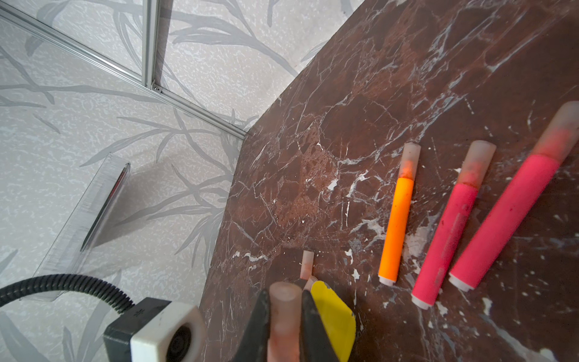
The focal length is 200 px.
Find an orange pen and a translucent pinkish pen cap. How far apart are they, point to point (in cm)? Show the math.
Orange pen: pixel (409, 162), depth ≈ 20.9 cm
Translucent pinkish pen cap: pixel (481, 151), depth ≈ 16.0 cm
Offset across the image ≈ 2.7 cm
Depth offset = 20.9 − 16.0 = 4.9 cm
Distance = √(offset across the image² + depth offset²) = √(2.7² + 4.9²) = 5.6 cm
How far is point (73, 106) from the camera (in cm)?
64.2
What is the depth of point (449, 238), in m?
0.160
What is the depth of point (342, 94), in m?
0.370
